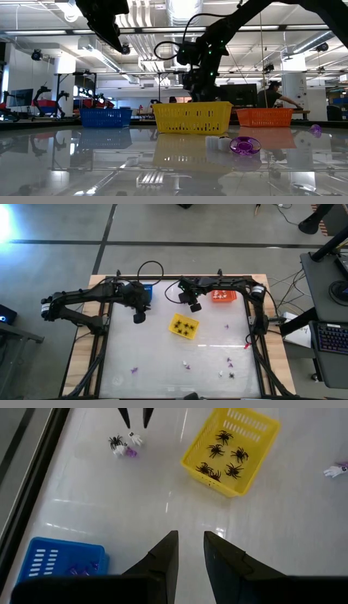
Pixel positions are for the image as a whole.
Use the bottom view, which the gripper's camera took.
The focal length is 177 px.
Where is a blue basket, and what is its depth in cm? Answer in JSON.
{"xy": [60, 560], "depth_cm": 29.3}
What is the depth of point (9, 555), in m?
0.30
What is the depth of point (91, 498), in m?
0.33
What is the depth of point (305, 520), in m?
0.30
